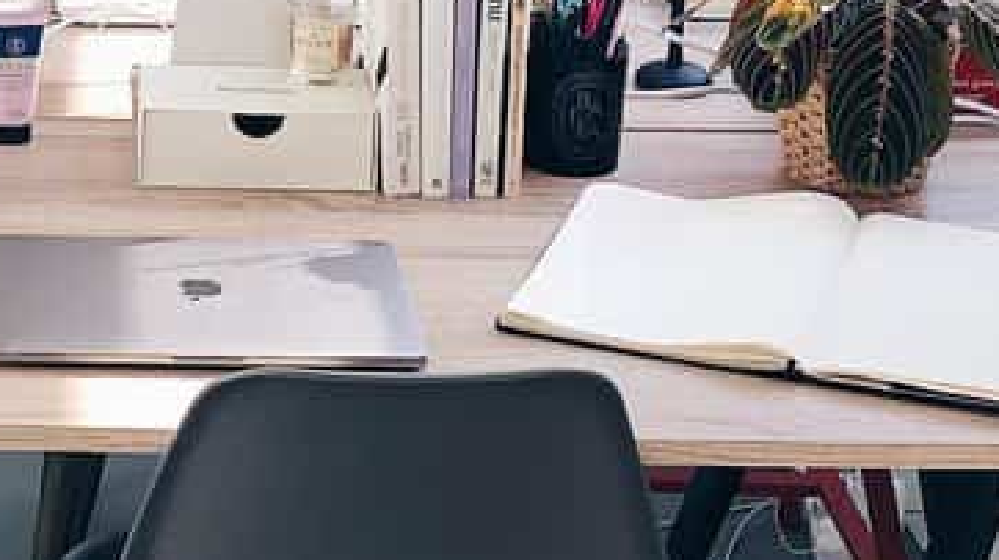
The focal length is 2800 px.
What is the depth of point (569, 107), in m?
2.69
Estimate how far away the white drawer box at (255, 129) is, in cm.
264.8
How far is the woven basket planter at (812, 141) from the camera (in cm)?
264.6
